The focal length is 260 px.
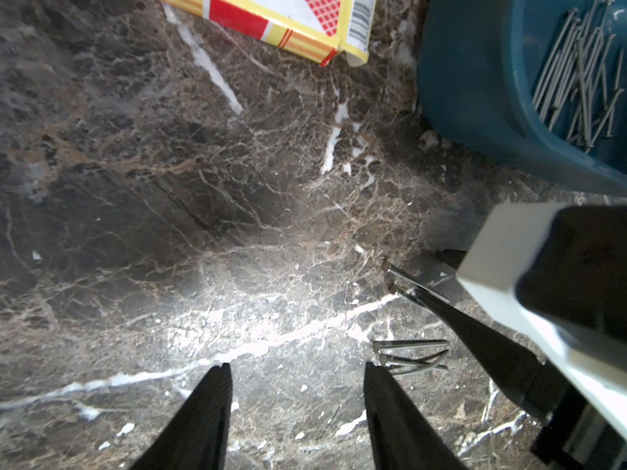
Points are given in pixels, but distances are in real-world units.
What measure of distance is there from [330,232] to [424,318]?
0.104 meters

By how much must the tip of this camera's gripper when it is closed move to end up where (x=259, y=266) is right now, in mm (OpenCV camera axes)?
(-25, -32, 50)

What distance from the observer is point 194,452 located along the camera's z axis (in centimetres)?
6.6

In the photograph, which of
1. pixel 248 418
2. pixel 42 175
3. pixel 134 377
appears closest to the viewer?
pixel 42 175

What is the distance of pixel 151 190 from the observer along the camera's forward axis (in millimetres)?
119

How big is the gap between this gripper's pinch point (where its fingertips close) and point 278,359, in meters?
0.071

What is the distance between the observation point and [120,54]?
0.105m

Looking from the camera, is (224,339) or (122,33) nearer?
(122,33)

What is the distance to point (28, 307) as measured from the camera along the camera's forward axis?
0.108 metres

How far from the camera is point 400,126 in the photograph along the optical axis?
167 millimetres

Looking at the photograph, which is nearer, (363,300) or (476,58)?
(476,58)

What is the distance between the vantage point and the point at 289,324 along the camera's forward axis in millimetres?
161

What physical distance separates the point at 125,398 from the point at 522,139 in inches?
8.78

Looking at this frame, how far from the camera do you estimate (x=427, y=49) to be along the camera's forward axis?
5.72 inches

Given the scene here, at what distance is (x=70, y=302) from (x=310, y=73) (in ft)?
0.511

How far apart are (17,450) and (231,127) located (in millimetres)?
173

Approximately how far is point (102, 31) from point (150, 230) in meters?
0.079

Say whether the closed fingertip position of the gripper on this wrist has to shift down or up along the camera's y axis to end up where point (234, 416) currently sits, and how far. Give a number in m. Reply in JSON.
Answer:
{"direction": "down", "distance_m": 0.053}

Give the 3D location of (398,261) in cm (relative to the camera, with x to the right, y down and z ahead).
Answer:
(5.8, 1.6, 18.6)

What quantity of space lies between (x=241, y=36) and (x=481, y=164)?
180 mm

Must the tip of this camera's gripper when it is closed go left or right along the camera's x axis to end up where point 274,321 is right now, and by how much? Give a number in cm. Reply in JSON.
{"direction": "left", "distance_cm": 1.9}

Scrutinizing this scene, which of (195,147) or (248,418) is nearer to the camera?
(195,147)

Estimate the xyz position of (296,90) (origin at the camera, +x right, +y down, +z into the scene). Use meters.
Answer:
(-0.010, -0.071, 0.137)

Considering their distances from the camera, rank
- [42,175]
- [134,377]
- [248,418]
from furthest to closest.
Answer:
1. [248,418]
2. [134,377]
3. [42,175]

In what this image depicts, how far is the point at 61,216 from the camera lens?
0.352 ft

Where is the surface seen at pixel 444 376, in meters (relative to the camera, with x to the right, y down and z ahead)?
(0.107, 0.109, 0.227)

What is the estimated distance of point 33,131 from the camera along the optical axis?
0.324ft
